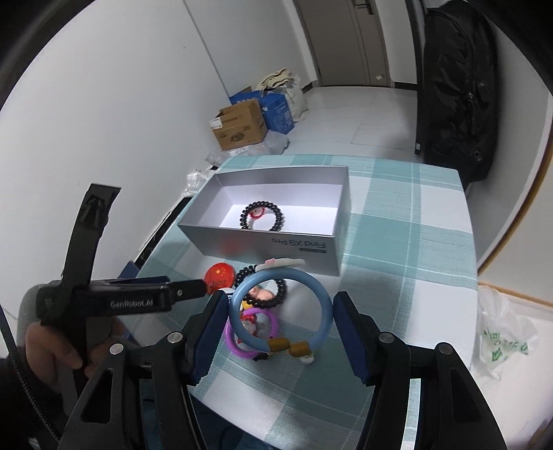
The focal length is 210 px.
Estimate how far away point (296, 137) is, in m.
1.283
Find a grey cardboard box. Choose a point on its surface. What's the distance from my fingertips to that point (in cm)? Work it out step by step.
Where the fingertips would meet: pixel (283, 298), depth ≈ 12.9 cm
Grey cardboard box: pixel (311, 196), depth ≈ 25.8 cm
Forward = object depth - fingertip depth = 25.8 - 12.9 = 12.9 cm
Right of the fingertips ≈ 3.6 cm
Down from the fingertips ≈ -9.0 cm
Total distance = √(forward² + right² + down²) = √(12.9² + 3.6² + (-9.0)²) = 16.1 cm
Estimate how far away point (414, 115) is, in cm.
115.1
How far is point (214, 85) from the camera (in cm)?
101.2
